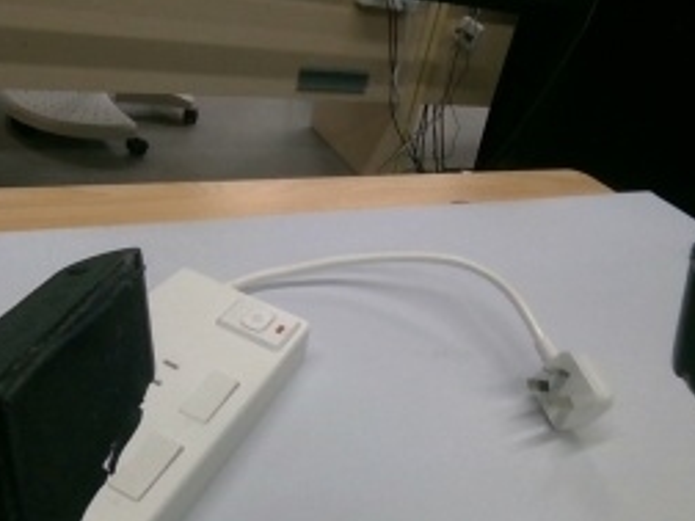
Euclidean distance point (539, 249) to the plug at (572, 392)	21.5 cm
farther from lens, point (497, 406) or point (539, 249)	point (539, 249)
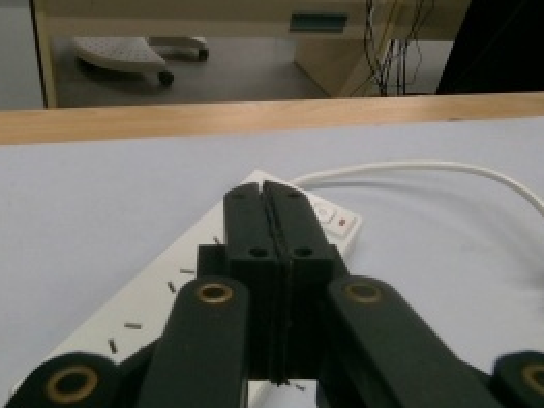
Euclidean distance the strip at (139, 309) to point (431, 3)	165.8 cm
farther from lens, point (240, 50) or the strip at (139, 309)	point (240, 50)
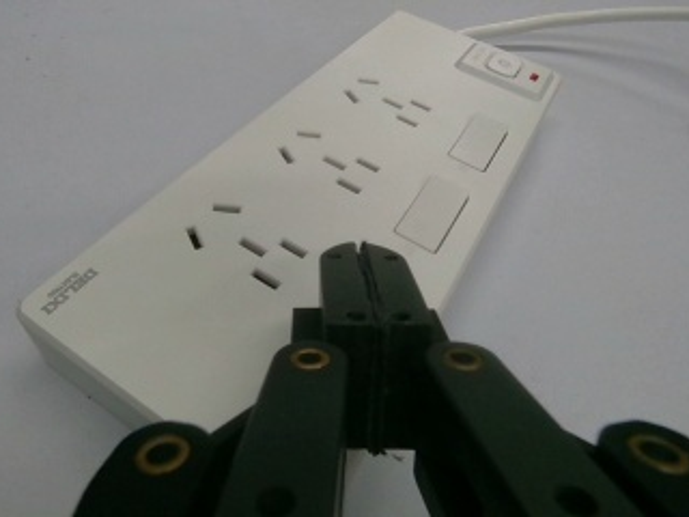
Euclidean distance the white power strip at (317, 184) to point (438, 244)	4.1 cm
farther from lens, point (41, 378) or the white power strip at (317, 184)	the white power strip at (317, 184)
